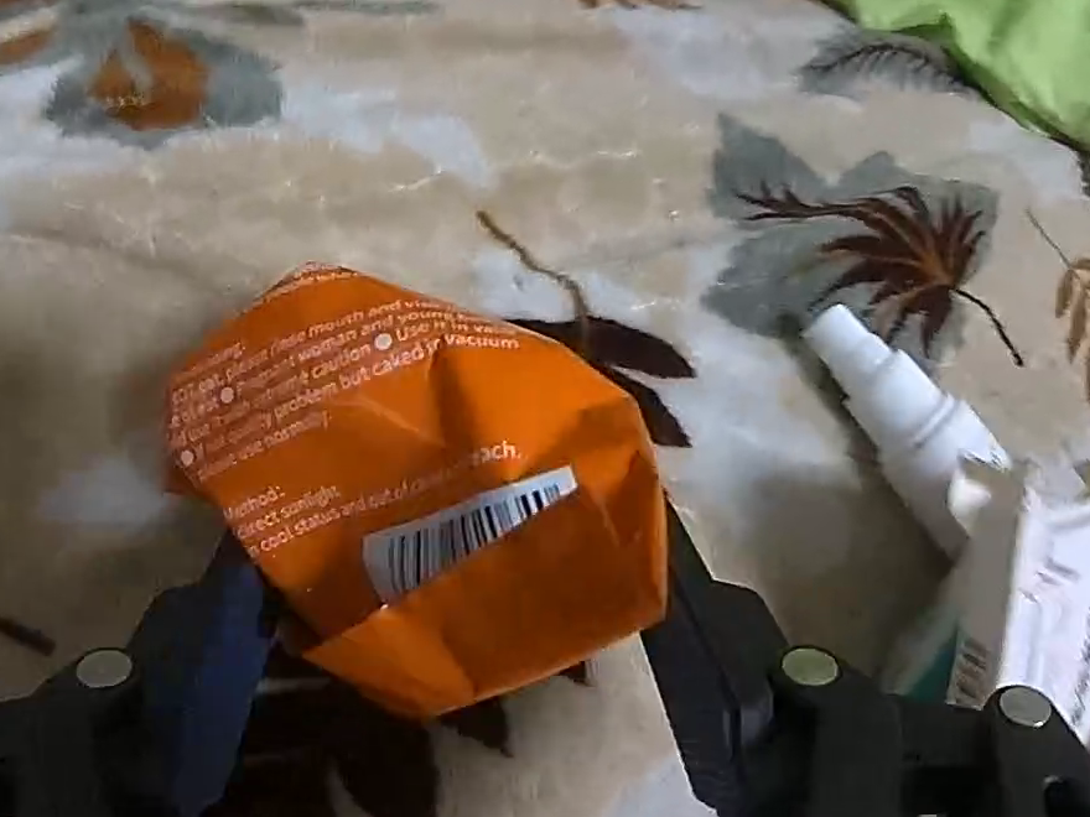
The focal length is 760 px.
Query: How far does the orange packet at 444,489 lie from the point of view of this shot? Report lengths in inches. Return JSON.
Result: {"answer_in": 3.4}
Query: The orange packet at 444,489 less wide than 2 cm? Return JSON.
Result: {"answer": false}
